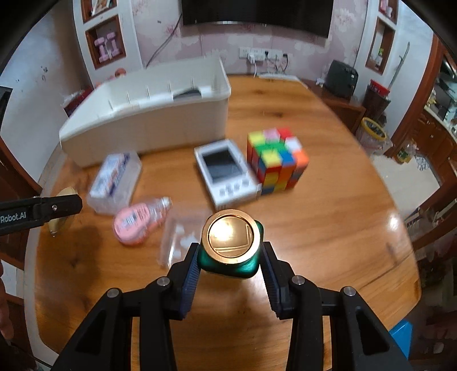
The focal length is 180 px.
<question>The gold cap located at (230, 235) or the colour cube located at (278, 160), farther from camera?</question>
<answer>the colour cube</answer>
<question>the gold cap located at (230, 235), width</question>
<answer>approximately 3.0 cm</answer>
